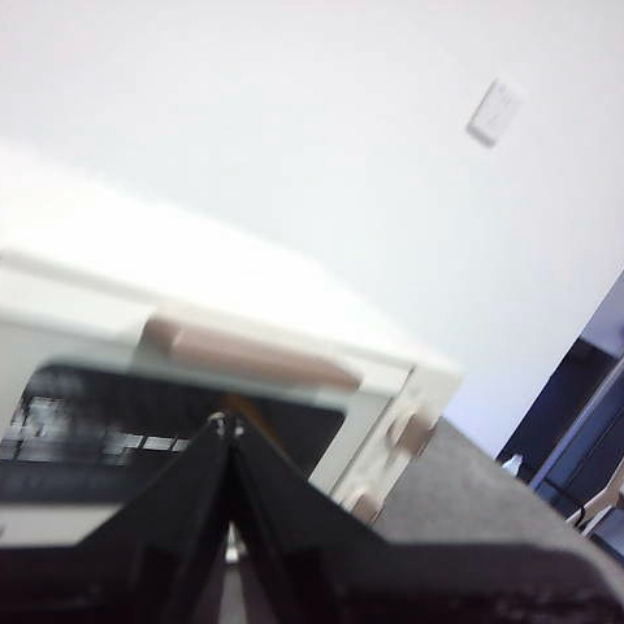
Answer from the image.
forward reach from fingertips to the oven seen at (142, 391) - 16.4 centimeters
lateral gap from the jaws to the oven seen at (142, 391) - Left by 4.6 centimeters
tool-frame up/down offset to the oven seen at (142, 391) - Down by 7.3 centimeters
